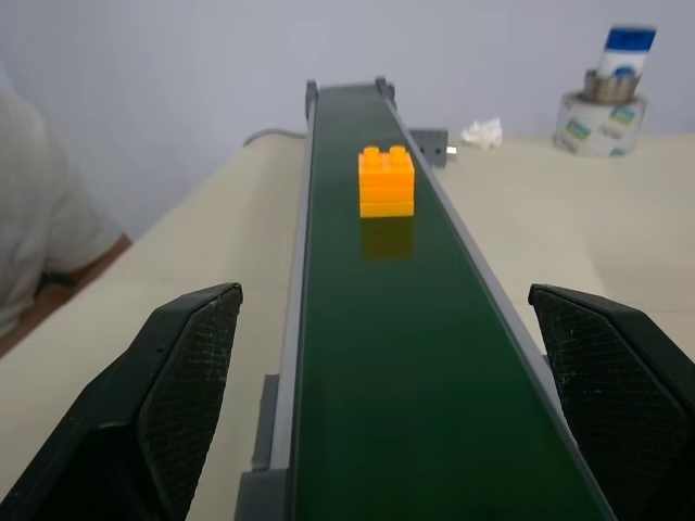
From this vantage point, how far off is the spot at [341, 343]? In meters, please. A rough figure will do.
0.15m
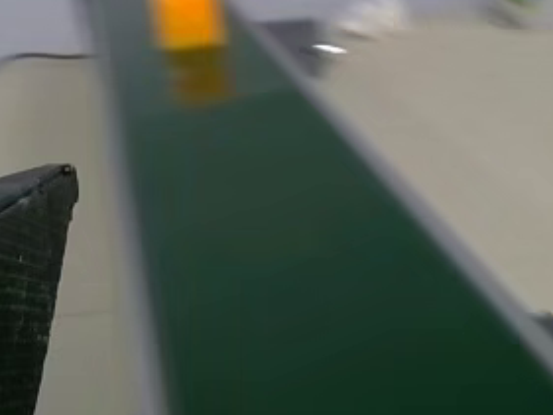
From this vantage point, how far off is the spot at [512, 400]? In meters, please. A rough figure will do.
0.16m
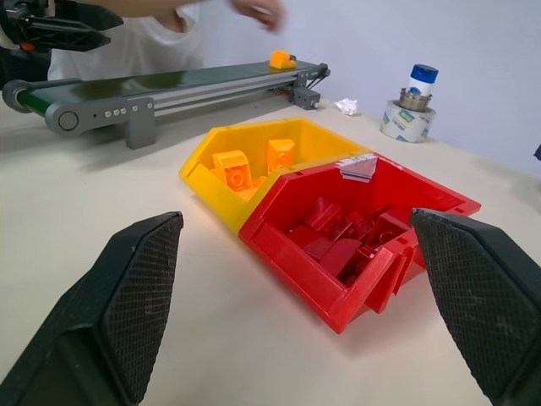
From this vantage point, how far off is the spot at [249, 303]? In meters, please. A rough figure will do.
0.25m
